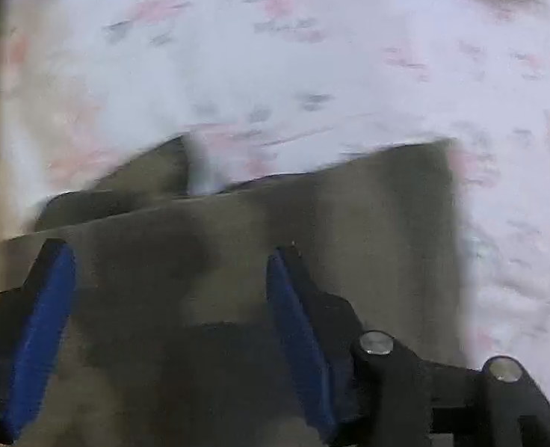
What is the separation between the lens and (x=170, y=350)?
0.158 m

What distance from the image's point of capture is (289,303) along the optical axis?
102 mm

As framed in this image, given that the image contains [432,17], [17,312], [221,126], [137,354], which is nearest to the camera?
[17,312]

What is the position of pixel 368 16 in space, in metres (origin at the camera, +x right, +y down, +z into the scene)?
(0.076, -0.150, 0.316)

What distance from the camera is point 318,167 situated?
0.273 metres

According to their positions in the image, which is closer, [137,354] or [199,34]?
[137,354]

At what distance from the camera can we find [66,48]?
0.727 ft

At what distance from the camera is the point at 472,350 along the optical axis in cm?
30.0

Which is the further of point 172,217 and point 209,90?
point 209,90

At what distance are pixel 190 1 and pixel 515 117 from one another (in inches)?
11.64

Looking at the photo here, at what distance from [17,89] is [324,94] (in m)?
0.189

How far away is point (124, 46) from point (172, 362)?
0.176m

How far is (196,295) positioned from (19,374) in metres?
0.094

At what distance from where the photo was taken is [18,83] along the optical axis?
220mm

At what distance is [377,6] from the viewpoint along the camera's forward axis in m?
0.322

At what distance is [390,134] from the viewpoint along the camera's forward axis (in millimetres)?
302

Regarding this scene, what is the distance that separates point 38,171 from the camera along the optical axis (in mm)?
213

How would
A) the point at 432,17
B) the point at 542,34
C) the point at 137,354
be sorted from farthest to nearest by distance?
the point at 542,34 > the point at 432,17 > the point at 137,354

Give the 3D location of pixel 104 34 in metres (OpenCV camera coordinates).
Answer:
(-0.095, -0.107, 0.231)

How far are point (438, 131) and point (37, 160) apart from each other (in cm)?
27.0

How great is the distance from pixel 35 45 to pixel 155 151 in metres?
0.100

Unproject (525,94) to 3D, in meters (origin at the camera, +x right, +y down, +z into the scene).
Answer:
(0.245, -0.105, 0.378)

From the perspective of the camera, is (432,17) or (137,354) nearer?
(137,354)
